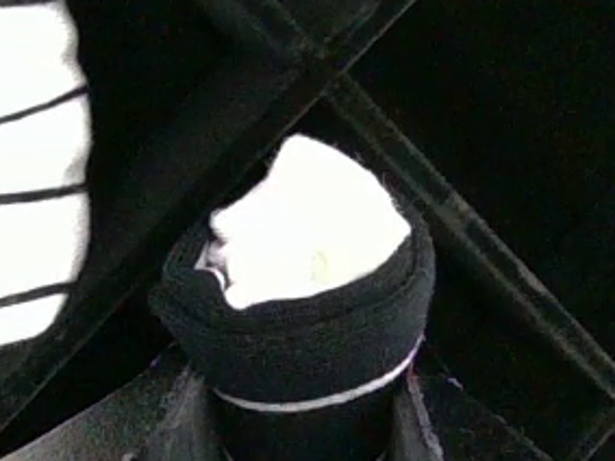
[INFO] viewer distance to pixel (18,246) (centimeters): 12.1
[INFO] sensor-to-pixel (124,68) distance (centimeters): 16.0
[INFO] distance from pixel (124,68) to pixel (303,153) (centimeters): 5.3
[INFO] camera-to-pixel (483,227) distance (centimeters): 13.9
[INFO] Euclidean pixel (448,22)–pixel (124,79) (centimeters): 6.8
[INFO] measured depth of pixel (303,153) (centimeters): 12.3
[INFO] closest between pixel (124,79) and pixel (318,127): pixel (318,127)
[INFO] pixel (448,22) camera depth (centimeters): 17.8
